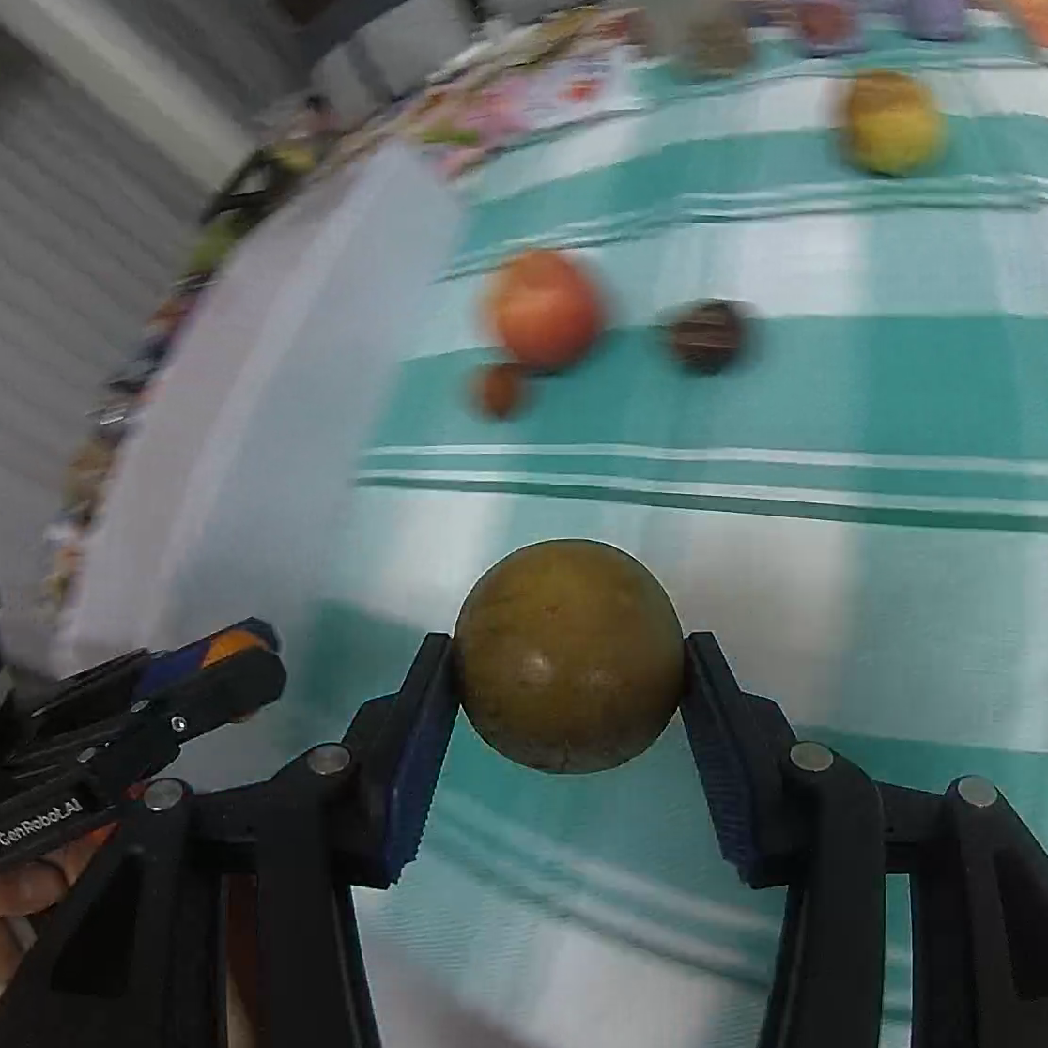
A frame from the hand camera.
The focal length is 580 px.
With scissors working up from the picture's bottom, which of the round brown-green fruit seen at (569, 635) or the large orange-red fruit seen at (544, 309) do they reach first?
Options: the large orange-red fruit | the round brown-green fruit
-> the round brown-green fruit
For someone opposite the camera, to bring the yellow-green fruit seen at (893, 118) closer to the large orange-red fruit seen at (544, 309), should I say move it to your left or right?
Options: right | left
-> right
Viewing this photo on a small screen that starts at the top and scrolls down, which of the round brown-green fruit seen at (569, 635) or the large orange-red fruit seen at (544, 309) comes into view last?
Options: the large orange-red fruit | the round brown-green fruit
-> the round brown-green fruit
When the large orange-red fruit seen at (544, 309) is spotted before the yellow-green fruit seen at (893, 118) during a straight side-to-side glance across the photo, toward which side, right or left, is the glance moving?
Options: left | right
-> right
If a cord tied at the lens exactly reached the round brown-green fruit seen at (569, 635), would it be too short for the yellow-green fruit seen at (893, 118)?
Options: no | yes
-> yes
